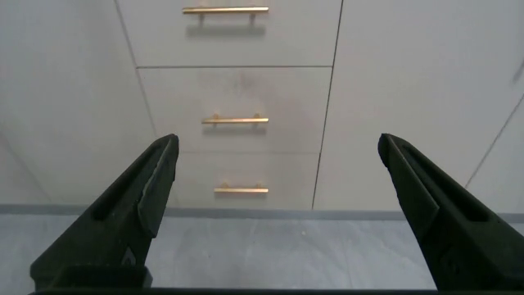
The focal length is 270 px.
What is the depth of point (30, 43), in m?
0.522
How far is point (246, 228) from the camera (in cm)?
87.4
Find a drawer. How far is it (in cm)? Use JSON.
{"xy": [284, 37], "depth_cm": 50.6}
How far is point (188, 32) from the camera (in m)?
0.502
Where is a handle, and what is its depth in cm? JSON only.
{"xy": [215, 120], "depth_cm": 61.9}
